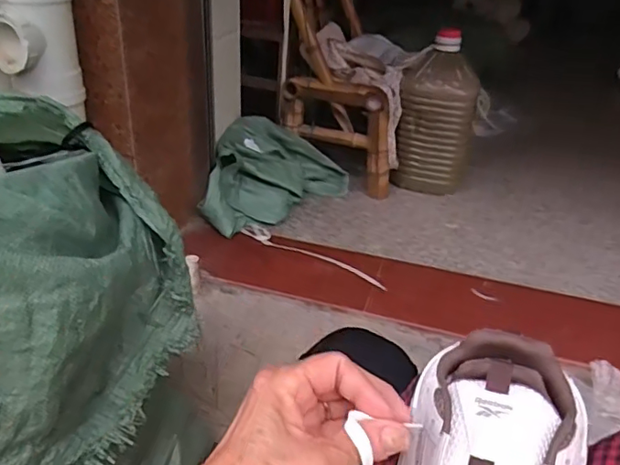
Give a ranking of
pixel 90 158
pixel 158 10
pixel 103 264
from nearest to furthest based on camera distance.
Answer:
pixel 103 264 < pixel 90 158 < pixel 158 10

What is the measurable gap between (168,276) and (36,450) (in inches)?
9.49

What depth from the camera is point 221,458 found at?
0.983 feet

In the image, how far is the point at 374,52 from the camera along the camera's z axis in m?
1.533

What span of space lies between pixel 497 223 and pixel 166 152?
802 millimetres

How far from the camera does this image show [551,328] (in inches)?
40.98

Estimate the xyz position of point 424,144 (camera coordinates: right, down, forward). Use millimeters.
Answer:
(298, -231, 1455)

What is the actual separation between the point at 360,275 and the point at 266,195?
34.0 centimetres

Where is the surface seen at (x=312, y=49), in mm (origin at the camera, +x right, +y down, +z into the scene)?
(6, -458, 1383)

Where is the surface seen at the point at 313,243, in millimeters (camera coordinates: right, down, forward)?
(8, 26, 1245)

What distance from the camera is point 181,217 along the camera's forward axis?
128.9cm

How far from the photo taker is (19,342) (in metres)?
0.495

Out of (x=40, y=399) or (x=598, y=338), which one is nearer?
(x=40, y=399)

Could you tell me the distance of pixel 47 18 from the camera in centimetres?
87.7

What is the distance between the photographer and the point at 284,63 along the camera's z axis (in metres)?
1.423

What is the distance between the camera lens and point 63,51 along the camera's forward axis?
0.912 meters

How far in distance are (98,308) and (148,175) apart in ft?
2.063

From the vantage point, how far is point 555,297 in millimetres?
1119

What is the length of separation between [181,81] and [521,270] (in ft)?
2.677

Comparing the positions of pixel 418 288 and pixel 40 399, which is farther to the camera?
pixel 418 288

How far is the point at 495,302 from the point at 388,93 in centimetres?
59.7

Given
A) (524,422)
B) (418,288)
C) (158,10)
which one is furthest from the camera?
(418,288)

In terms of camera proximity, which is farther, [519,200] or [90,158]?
[519,200]
